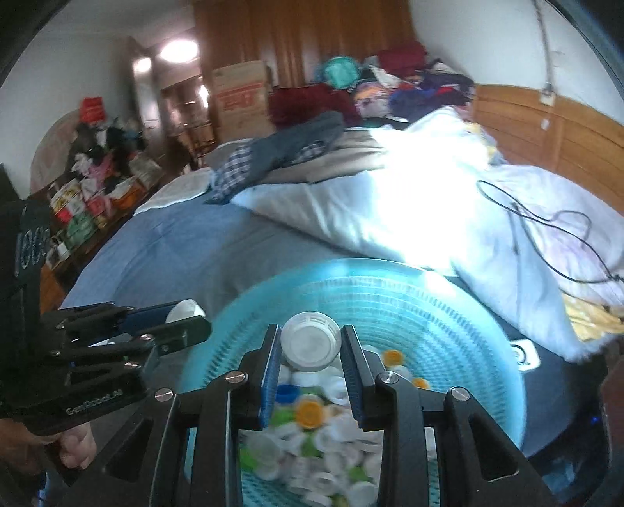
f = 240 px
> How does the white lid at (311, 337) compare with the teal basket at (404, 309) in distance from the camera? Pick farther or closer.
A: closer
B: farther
A: closer
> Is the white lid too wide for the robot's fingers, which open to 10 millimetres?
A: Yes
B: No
A: Yes
